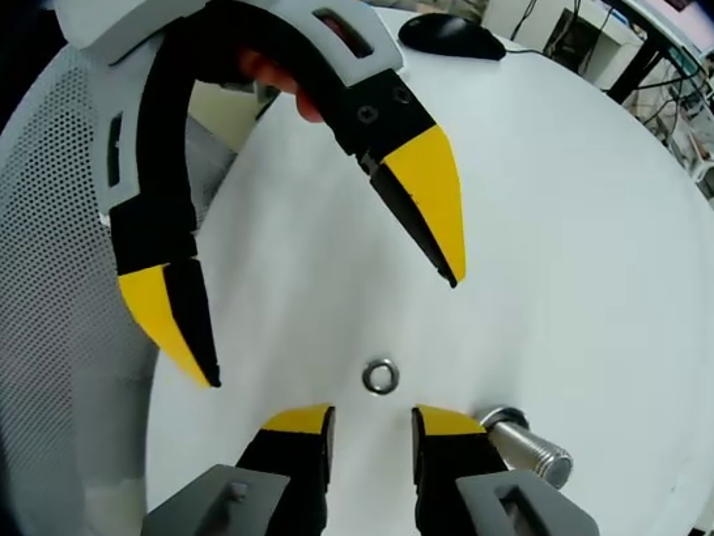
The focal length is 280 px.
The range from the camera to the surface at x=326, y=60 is 6.6 cm.
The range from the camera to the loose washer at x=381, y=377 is 13.5 cm.
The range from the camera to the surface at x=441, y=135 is 7.9 cm.
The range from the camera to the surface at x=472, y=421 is 8.1 cm.
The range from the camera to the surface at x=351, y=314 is 14.4 cm.
